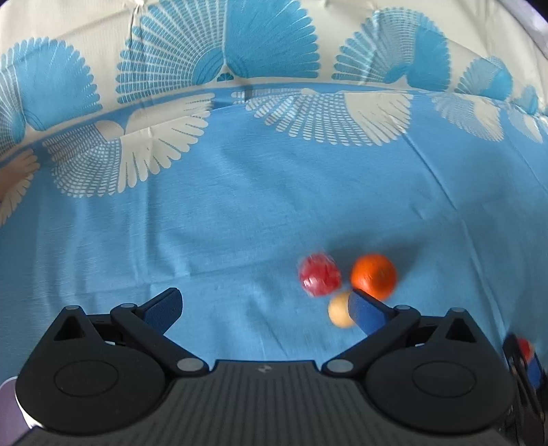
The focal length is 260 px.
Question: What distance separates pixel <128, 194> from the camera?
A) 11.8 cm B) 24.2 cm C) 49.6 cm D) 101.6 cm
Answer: B) 24.2 cm

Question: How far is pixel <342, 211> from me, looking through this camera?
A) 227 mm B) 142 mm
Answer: A) 227 mm

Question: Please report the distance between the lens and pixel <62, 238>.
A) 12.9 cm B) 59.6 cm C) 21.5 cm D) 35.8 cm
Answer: C) 21.5 cm

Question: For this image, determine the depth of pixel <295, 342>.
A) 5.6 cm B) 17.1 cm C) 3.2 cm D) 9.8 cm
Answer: B) 17.1 cm

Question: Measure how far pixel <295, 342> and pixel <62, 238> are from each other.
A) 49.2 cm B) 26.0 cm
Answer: B) 26.0 cm

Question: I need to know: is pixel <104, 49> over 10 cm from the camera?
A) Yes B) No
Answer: A) Yes

